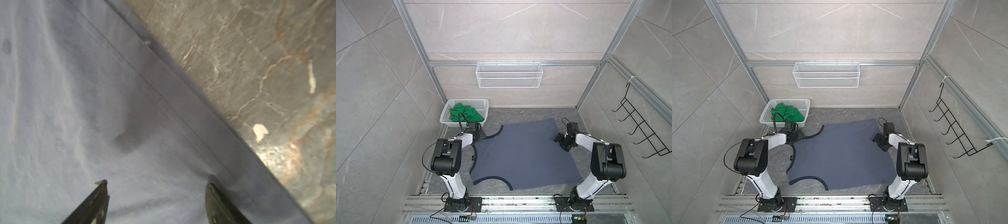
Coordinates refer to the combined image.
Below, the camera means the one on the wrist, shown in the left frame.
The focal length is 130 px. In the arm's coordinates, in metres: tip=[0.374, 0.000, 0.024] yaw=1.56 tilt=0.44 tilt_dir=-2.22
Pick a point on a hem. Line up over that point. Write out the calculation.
Hem: pixel (181, 93)
Where the gripper would land: (162, 176)
Gap right in the image ≈ 0.013 m
Gap up in the image ≈ 0.062 m
Image right, in the arm's axes = (cos(yaw), sin(yaw)) = (cos(1.56), sin(1.56)) = (0.011, 1.000)
Image up, in the arm's axes = (-sin(yaw), cos(yaw)) = (-1.000, 0.011)
Move = gap right × image right + gap up × image up = 0.013 × (0.011, 1.000) + 0.062 × (-1.000, 0.011) = (-0.062, 0.014) m
Goal = tip + move = (0.374, 0.000) + (-0.062, 0.014) = (0.312, 0.014) m
Length of the move = √((-0.062)² + 0.014²) = 0.064 m
Lined up before the move (within 0.02 m)? 0.064 ≥ 0.02, so no
